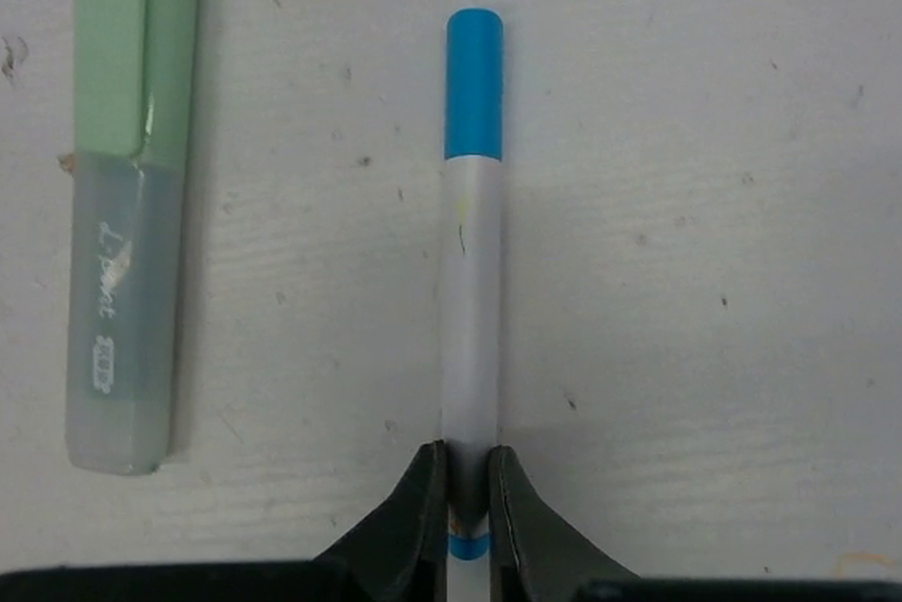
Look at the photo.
The real width of the small blue pen cap seen at [473, 29] is roughly 0.012 m.
Judging from the image, the small blue pen cap seen at [473, 29] is about 0.031 m long.
Along the camera's viewing axis, the green cap seen at [133, 10] is 0.128 m out.
As the crow flies, the green cap seen at [133, 10] to the small blue pen cap seen at [473, 29] is 0.071 m.
